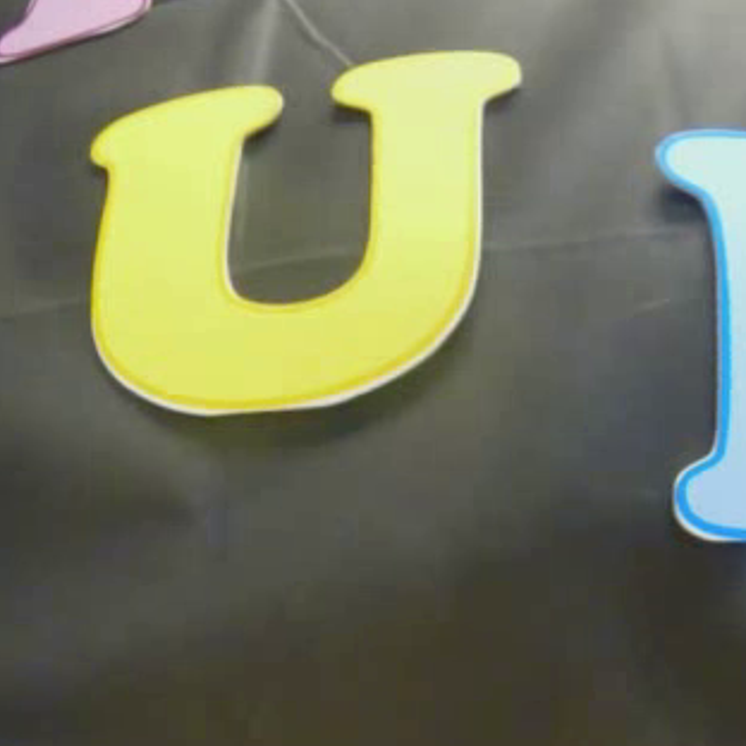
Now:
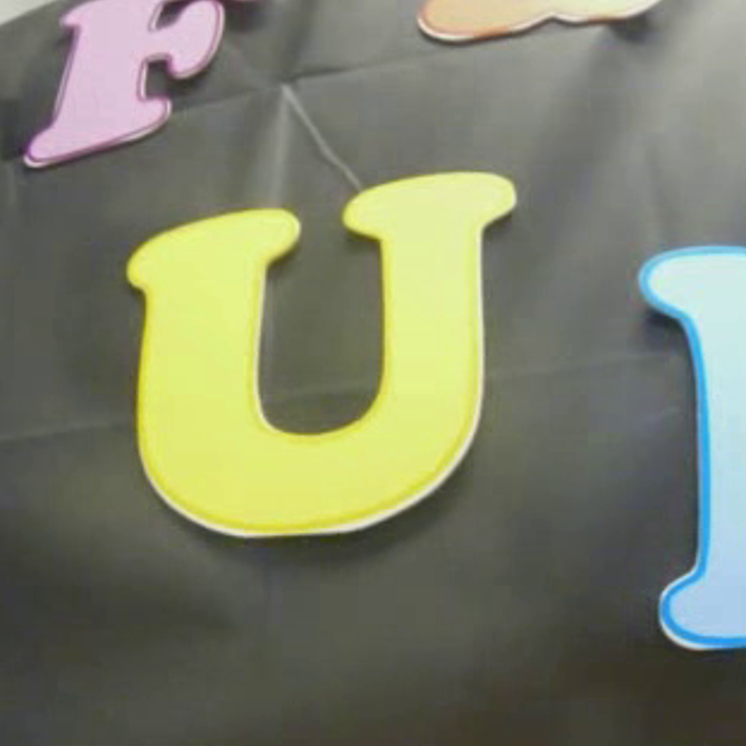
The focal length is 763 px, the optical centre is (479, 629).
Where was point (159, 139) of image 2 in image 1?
[135, 31]
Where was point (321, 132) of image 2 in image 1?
[311, 19]
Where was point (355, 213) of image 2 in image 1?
[344, 87]
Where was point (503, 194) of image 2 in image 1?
[507, 72]
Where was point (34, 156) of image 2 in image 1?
[1, 53]
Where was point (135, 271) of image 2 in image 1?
[99, 150]
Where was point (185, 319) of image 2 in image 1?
[151, 193]
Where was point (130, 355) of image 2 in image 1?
[89, 232]
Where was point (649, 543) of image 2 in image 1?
[661, 426]
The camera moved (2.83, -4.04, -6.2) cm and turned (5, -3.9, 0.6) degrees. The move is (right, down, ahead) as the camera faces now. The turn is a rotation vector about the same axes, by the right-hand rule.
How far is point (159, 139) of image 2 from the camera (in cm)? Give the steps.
Match in image 1: (135, 31)
Lens distortion: too large to triangulate
Depth ≈ 58.2 cm
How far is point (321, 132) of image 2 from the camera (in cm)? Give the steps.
Match in image 1: (311, 19)
Lens distortion: too large to triangulate
Depth ≈ 57.0 cm
